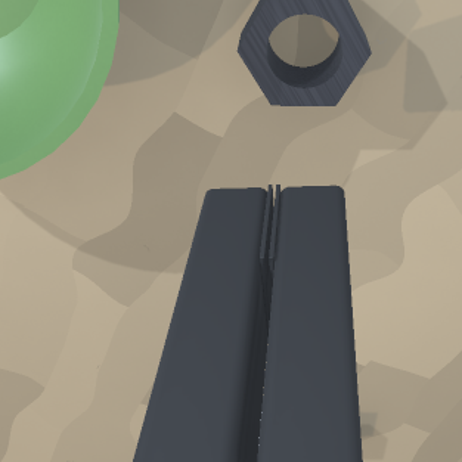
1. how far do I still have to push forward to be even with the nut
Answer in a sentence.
That'd be 38 mm.
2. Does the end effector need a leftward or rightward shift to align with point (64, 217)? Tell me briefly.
Point (64, 217)? left.
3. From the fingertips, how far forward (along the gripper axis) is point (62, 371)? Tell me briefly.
Roughly 40 mm ahead of the tips.
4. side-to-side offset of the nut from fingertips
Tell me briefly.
Best guess: 4 mm right.
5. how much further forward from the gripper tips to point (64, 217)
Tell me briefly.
Still 42 mm.
